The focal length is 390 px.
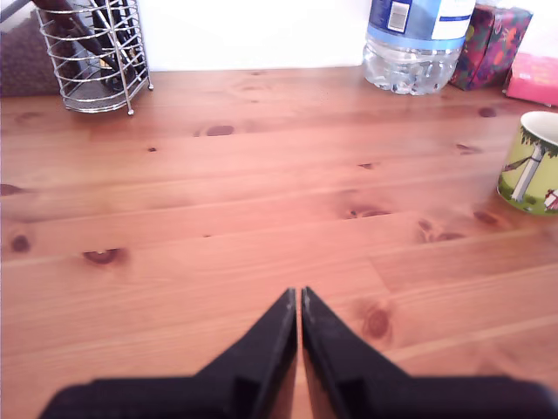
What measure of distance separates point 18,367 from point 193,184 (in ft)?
0.72

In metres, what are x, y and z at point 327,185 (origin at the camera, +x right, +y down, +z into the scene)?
(0.050, -0.030, 0.424)

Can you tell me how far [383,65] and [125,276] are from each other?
0.51 metres

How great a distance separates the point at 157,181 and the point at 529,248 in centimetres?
36.8

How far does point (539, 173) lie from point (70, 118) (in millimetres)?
535

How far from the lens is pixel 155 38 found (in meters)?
0.61

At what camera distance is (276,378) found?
8.1 centimetres

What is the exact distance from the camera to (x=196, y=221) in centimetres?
36.4

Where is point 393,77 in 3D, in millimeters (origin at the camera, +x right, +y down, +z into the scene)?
(177, -214, 622)

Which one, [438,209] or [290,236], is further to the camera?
[438,209]

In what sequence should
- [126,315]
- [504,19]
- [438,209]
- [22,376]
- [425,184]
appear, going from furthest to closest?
[504,19] → [425,184] → [438,209] → [126,315] → [22,376]

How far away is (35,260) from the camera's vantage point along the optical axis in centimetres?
31.5

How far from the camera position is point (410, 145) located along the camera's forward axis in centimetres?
50.5

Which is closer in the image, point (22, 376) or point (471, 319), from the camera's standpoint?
point (22, 376)

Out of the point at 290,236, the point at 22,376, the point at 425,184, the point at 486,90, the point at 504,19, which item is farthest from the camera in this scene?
the point at 486,90

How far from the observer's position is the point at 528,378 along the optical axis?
0.867ft

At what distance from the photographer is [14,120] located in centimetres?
48.6

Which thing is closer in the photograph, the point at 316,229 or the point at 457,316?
the point at 457,316

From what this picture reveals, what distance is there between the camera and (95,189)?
1.283 ft

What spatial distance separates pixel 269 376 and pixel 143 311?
234 mm

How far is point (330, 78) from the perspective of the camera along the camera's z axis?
26.19 inches

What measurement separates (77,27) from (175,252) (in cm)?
30.5

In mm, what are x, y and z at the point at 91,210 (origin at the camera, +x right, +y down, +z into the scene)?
(-176, -2, 366)
